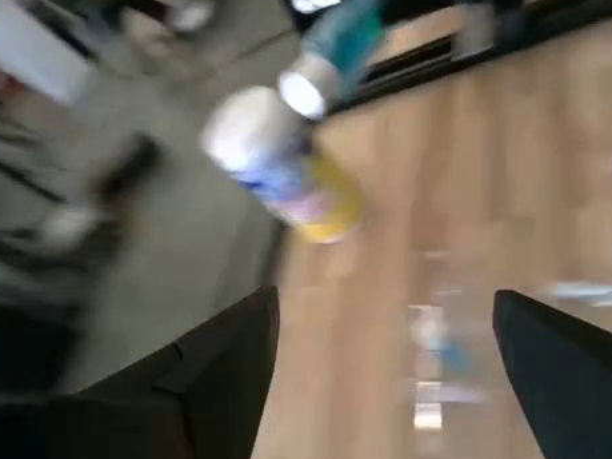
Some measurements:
Estimate the camera's range to the spot at (30,176).
Approx. 3.32 m.

Which has the lower depth value, the spot at (90,139) or the spot at (542,102)?
The spot at (542,102).

What's the distance to the spot at (191,387) from the camera position?
Approx. 0.06 m.

How far back from the lens is the spot at (162,58)?
Approx. 4.52 m.

Now find how far the spot at (162,58) is from the spot at (30,176).
Approx. 1.90 m.

Tell me how far into the scene the spot at (327,8) sits, measured from the camera.
Approx. 0.34 m.

Report the depth value at the spot at (158,91).
Approx. 4.08 m.

